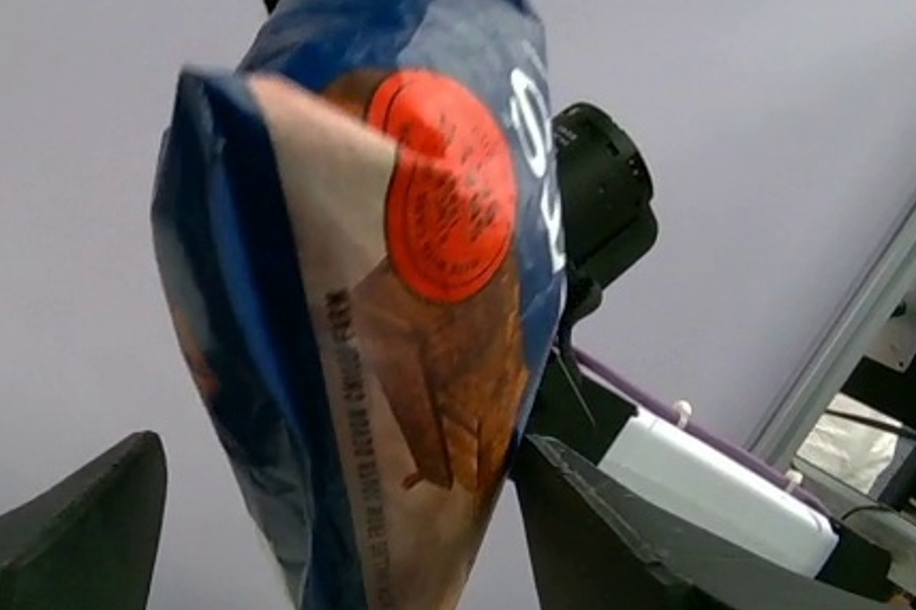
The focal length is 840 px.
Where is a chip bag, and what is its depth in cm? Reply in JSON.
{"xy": [358, 202], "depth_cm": 9.5}
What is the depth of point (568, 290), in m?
0.36
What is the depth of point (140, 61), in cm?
68.5
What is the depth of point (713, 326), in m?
0.73
